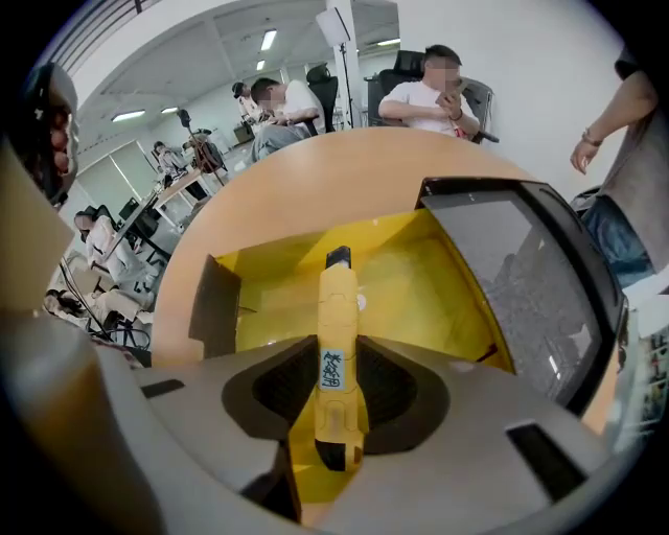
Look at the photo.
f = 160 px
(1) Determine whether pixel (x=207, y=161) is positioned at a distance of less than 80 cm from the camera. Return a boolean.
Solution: False
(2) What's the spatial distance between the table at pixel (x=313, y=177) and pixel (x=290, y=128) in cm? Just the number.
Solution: 101.6
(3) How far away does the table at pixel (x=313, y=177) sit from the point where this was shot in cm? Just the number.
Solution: 32.2
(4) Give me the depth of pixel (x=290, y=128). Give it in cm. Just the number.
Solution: 90.7
